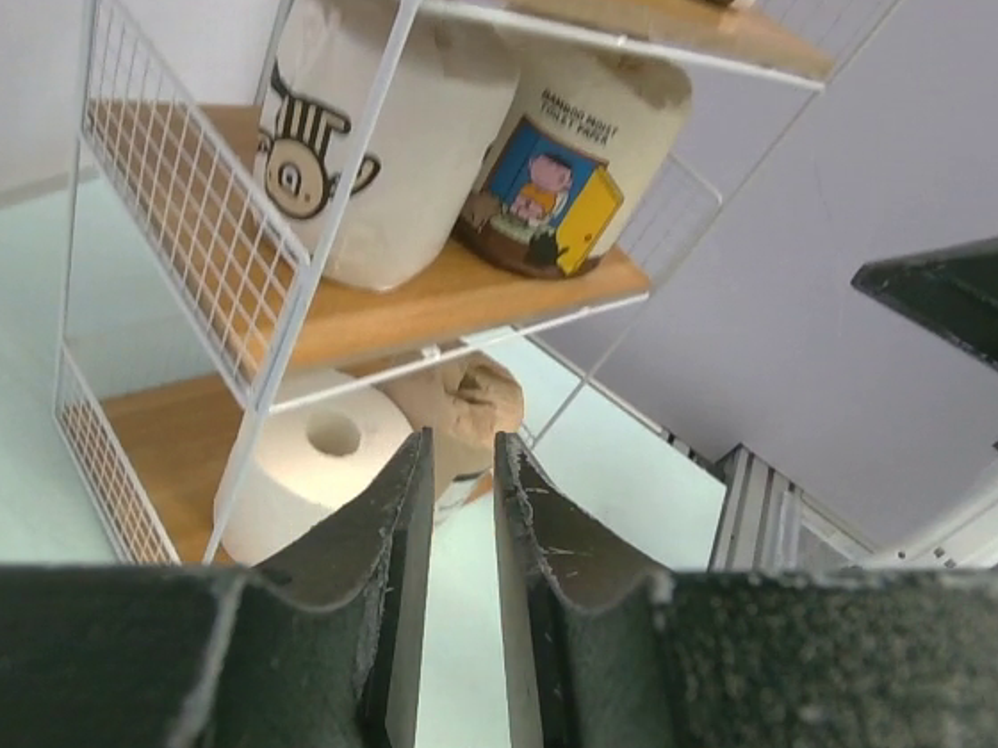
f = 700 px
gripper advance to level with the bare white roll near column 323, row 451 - 16.2 centimeters
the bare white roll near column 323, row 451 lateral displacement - Left: 9.1 centimeters
